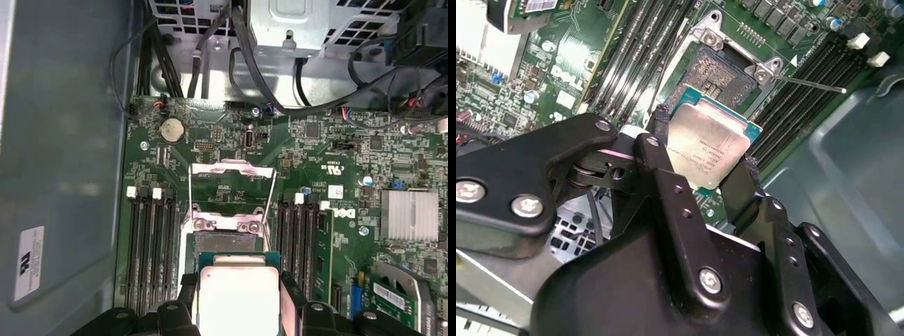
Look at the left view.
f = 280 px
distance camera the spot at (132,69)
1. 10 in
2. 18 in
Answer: 1
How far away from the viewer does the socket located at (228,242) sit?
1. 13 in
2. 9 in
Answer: 2
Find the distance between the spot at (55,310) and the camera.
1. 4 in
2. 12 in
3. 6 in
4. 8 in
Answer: 3
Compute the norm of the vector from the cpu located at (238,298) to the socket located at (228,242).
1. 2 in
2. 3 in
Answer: 2
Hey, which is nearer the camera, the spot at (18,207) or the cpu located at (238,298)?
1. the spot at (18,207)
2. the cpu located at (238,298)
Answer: 1
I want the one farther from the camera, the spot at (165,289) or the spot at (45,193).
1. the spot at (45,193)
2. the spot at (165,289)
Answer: 2
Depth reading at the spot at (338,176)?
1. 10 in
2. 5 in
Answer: 1
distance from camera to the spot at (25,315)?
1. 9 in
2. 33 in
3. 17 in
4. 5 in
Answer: 4
